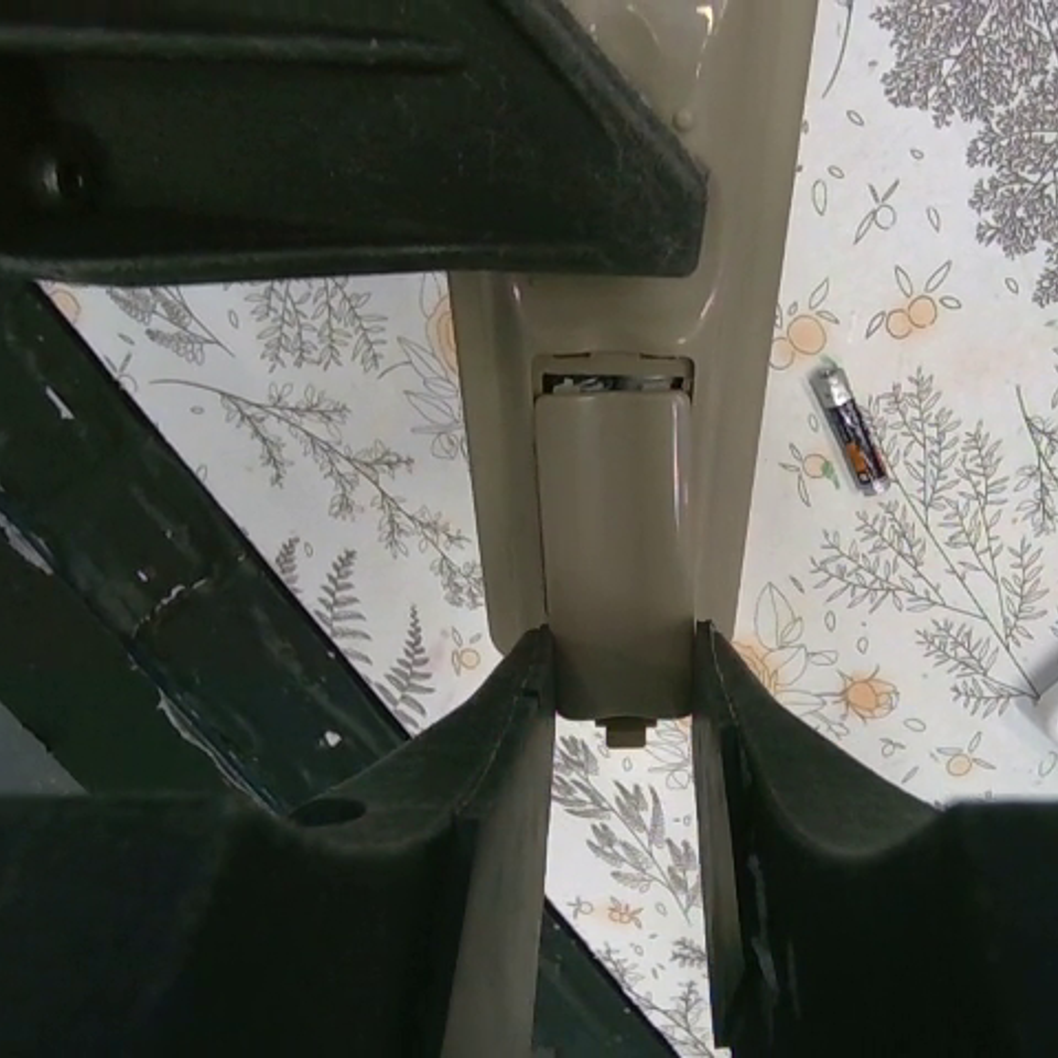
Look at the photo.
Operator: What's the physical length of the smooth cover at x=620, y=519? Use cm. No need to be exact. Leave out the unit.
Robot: 5
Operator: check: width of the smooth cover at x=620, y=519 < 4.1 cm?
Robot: yep
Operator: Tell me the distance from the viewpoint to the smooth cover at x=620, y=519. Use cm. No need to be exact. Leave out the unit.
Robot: 14
